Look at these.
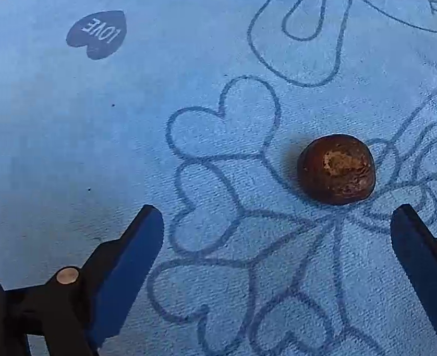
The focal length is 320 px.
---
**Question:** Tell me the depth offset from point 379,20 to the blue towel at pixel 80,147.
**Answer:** about -0.043 m

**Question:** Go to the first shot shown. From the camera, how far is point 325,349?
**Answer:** about 0.124 m

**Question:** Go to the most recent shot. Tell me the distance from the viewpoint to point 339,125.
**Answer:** about 0.186 m

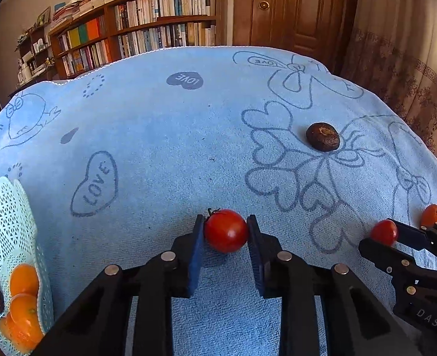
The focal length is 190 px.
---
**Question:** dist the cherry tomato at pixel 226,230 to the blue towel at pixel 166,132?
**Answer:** about 0.144 m

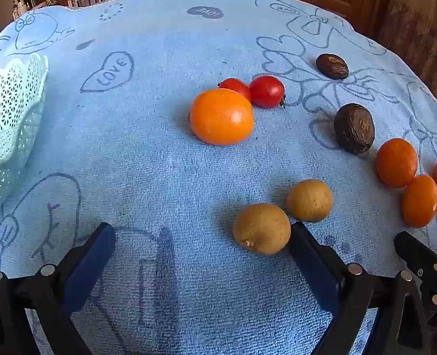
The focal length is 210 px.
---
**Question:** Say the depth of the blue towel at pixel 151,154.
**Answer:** about 0.134 m

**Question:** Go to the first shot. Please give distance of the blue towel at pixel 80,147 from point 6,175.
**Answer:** about 0.062 m

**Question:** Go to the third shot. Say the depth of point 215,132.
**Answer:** about 0.124 m

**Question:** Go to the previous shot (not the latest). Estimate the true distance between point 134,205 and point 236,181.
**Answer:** about 0.092 m

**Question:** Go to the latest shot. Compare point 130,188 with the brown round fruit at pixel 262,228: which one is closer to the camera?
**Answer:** the brown round fruit at pixel 262,228

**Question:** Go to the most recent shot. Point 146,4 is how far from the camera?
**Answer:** about 0.307 m

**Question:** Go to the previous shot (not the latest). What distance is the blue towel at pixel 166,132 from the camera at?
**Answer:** about 0.206 m

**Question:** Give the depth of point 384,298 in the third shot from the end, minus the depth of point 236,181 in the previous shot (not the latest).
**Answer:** -0.035 m

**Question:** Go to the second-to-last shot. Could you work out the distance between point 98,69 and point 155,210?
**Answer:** about 0.405 m

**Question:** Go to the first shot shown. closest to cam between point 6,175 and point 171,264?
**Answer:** point 171,264

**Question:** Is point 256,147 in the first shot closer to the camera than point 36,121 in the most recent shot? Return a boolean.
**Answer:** false

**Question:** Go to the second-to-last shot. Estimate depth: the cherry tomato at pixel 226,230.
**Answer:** about 0.107 m

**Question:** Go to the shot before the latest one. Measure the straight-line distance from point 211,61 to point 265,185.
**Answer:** about 0.320 m

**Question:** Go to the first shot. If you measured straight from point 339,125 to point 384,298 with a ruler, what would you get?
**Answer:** about 0.108 m

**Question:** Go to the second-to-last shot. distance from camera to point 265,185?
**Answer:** about 0.164 m

